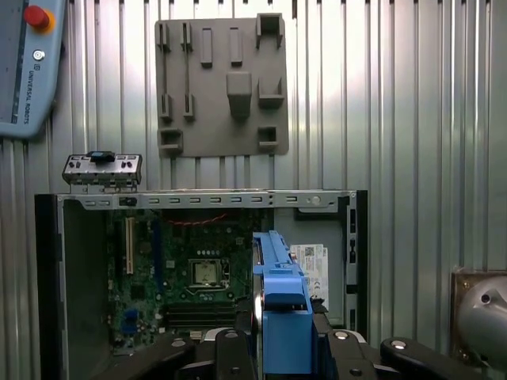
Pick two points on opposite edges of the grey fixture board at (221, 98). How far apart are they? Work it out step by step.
Actual span ≈ 21.6 cm
Edge pixels: (219, 19), (224, 155)
Apparent span = √((224 − 219)² + (155 − 19)²) = 136 px
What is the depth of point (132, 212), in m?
0.489
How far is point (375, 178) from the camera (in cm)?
51.5
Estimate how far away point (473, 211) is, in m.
0.521
